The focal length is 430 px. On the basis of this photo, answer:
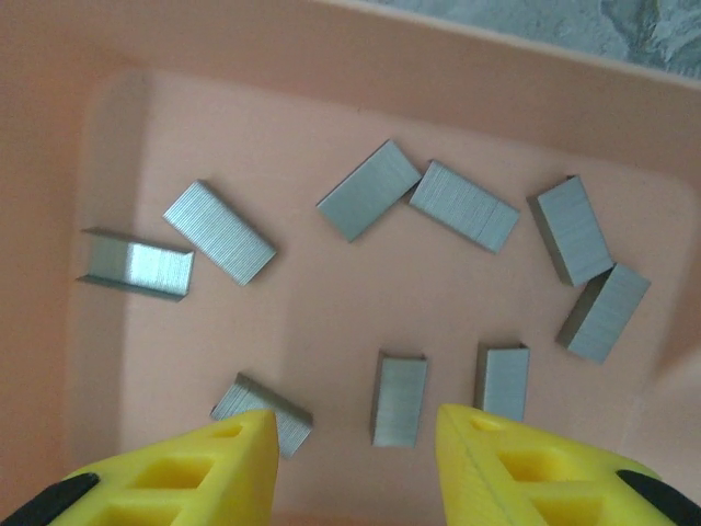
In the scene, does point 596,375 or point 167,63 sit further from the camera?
point 596,375

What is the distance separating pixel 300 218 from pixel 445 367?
0.058m

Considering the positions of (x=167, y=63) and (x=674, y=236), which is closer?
(x=167, y=63)

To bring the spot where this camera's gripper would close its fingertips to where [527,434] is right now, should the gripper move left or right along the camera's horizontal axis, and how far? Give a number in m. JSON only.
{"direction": "right", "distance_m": 0.030}

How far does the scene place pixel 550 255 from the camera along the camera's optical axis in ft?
0.384

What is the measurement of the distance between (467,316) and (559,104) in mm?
58

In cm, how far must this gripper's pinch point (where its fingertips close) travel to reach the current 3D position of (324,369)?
2.7

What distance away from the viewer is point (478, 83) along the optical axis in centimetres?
8.1

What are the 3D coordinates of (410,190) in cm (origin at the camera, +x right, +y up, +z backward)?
(1.5, 1.9, -11.0)

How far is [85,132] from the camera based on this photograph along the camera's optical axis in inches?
3.97

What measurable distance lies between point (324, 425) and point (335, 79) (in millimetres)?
91

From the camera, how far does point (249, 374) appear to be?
0.117 m

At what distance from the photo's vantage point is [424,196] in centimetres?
10.7

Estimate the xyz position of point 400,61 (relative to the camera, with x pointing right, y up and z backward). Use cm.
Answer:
(0.9, 3.7, -7.8)

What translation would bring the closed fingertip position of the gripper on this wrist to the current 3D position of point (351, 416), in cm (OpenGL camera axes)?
(-0.1, -0.8, -2.9)

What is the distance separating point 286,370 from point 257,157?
0.058 m

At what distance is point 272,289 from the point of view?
11.3 cm

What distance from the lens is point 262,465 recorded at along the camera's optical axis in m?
0.079

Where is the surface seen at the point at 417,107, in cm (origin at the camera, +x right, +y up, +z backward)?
(1.5, 3.6, -9.9)

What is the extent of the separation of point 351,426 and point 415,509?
0.115ft

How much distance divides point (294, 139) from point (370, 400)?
0.074m

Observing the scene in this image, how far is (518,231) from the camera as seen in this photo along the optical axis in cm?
11.5

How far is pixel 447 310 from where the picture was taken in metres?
0.118

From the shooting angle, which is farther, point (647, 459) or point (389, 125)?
point (647, 459)

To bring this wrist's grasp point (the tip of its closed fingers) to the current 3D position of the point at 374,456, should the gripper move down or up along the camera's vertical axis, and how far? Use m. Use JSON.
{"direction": "down", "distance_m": 0.021}
